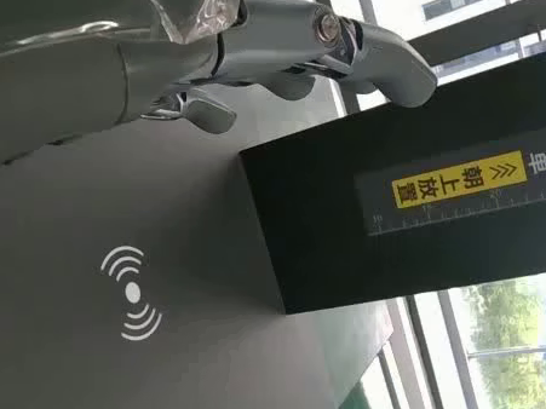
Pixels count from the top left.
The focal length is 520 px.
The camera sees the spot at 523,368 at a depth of 3.090 metres.
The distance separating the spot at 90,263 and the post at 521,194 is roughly 0.272 metres.
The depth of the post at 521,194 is 0.343 metres.
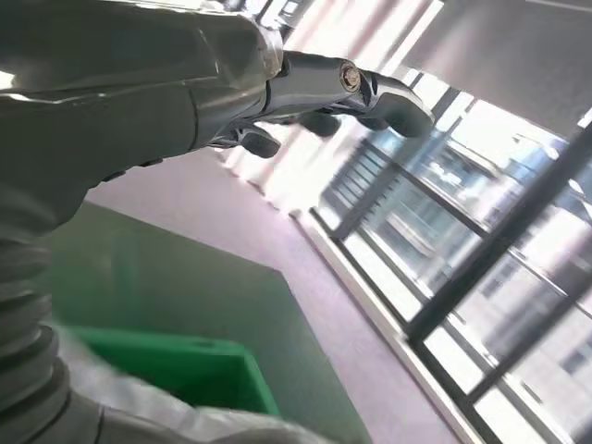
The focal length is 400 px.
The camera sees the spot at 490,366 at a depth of 2.130 metres.
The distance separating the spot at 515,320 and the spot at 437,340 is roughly 0.452 metres.
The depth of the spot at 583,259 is 2.006 metres.
